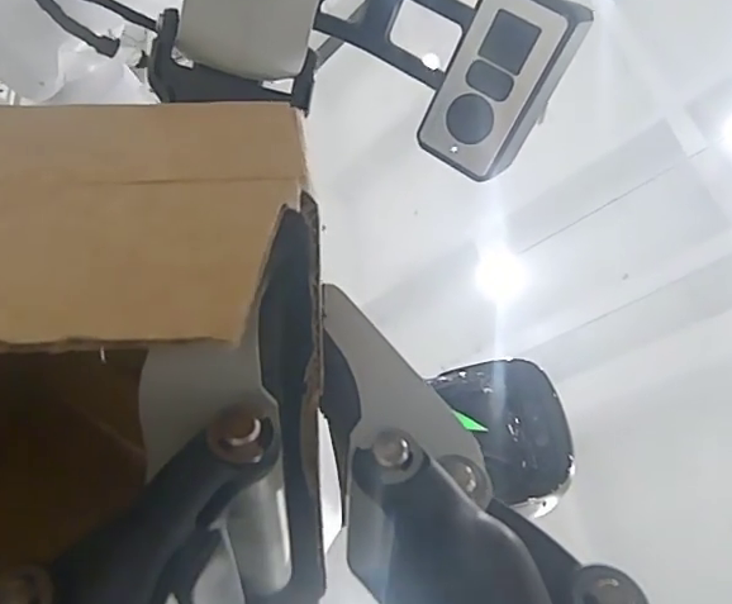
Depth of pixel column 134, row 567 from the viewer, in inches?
3 in.
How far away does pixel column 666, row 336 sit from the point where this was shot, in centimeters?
422 cm.
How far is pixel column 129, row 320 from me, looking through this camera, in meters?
0.07 m.
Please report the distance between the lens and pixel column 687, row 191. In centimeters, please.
416 cm.
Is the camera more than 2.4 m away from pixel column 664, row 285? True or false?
True.
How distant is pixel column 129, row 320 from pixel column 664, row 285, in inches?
181 in.
